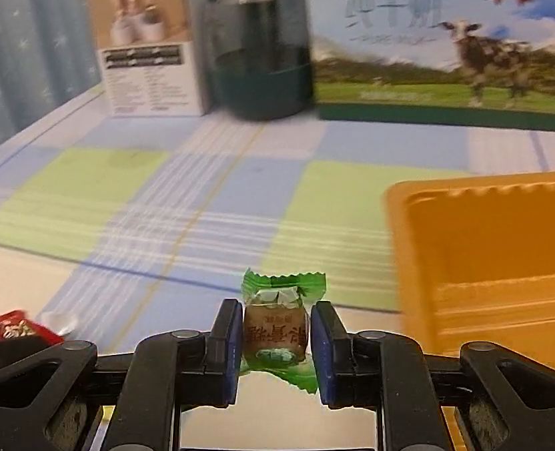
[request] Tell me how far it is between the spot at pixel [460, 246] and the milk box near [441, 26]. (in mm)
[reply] 256
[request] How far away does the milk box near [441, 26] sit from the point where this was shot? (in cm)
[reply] 44.4
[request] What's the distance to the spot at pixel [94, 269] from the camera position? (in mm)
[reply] 378
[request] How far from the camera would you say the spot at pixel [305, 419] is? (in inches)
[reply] 10.0
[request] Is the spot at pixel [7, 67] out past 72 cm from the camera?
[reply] yes
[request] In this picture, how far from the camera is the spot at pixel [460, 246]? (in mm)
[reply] 300
